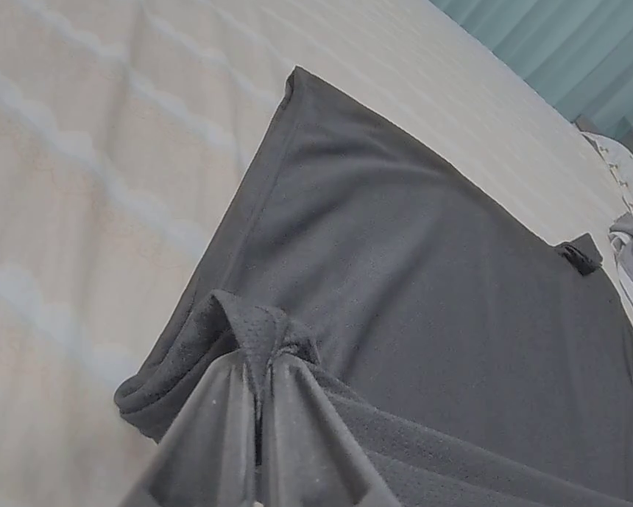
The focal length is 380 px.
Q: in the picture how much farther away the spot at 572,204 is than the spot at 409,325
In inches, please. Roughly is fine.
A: roughly 17 inches
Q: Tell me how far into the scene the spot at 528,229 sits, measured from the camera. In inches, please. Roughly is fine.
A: roughly 18 inches
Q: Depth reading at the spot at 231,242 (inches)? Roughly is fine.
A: roughly 8 inches
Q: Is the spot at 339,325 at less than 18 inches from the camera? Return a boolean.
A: true
